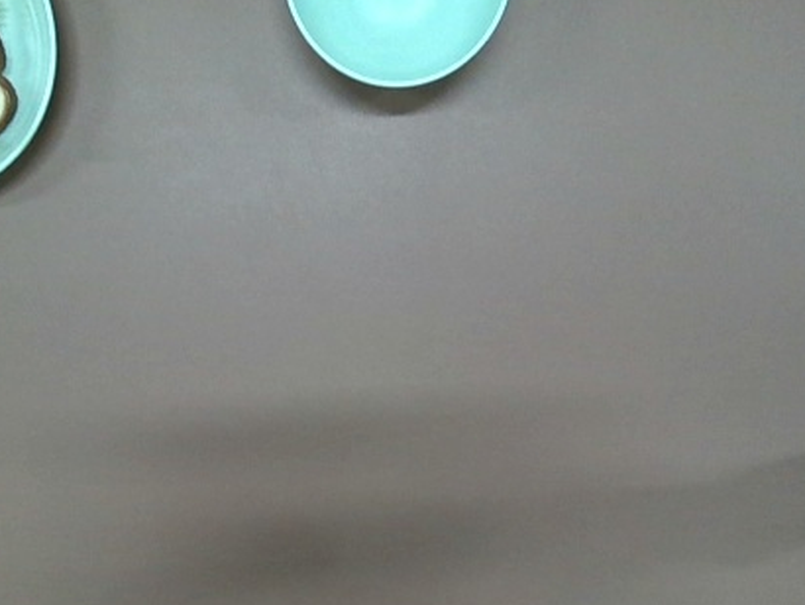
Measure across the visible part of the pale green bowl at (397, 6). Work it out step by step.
True size ≈ 12.7 cm
Opposite edges: (291, 12), (503, 12)
Apparent size = 503 − 291 = 212 px
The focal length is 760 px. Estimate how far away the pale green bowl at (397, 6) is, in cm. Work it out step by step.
Depth = focal length × true size / apparent size = 760 × 12.7 / 212 = 45.5 cm
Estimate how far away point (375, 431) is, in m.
0.553
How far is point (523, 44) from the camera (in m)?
0.497
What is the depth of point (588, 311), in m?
0.538
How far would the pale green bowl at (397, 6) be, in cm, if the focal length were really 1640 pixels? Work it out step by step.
Depth = focal length × true size / apparent size = 1640 × 12.7 / 212 = 98.2 cm
